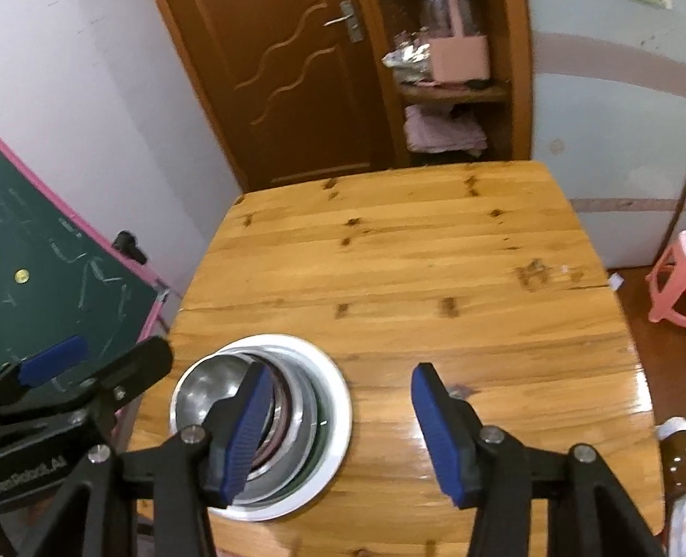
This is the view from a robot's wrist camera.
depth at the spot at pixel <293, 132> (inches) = 59
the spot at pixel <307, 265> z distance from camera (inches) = 20
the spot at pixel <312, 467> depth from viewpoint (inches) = 11
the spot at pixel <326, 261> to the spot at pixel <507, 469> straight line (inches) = 18
